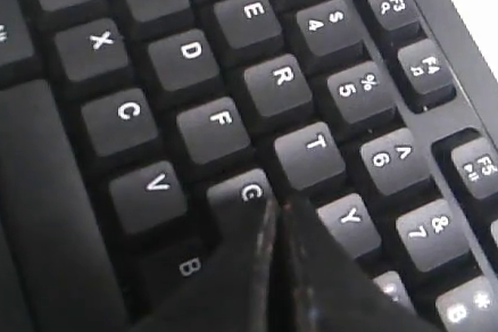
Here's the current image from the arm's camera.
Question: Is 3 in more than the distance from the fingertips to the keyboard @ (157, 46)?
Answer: Yes

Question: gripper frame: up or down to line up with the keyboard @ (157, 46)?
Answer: Up

